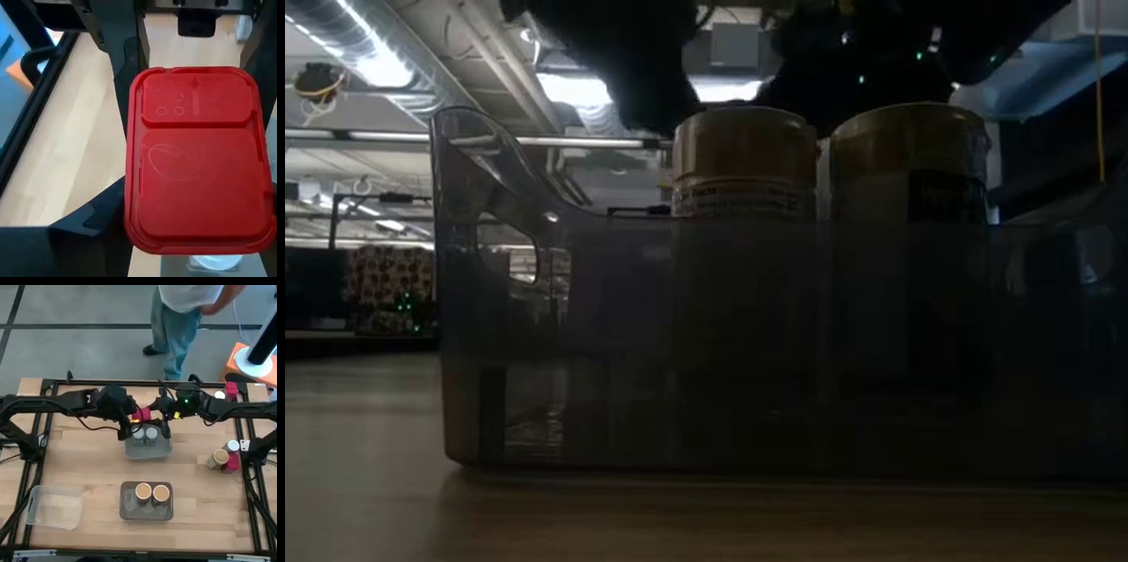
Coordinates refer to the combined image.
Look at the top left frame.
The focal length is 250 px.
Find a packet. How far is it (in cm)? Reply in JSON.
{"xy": [198, 154], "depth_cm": 7.9}
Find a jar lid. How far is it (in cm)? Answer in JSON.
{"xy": [214, 265], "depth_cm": 27.7}
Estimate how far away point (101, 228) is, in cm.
6.1
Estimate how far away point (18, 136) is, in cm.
38.7
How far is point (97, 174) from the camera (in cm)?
35.6
